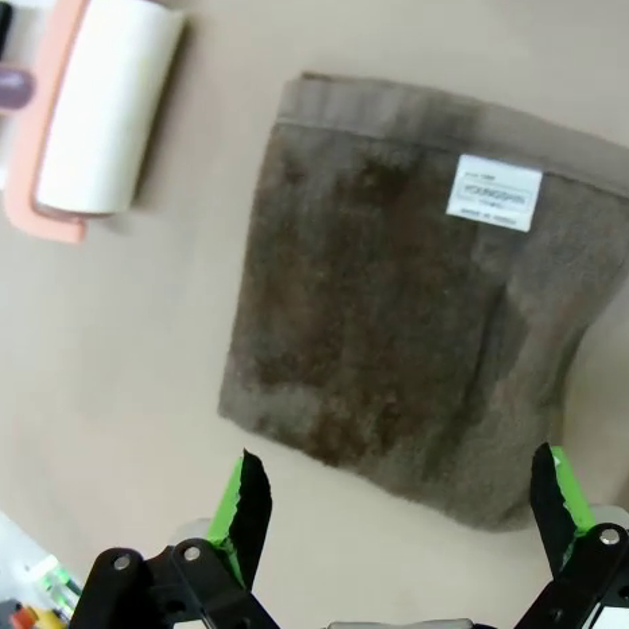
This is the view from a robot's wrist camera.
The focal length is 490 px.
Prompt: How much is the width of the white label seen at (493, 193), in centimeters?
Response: Around 3 centimeters.

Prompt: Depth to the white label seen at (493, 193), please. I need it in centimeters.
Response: Around 17 centimeters.

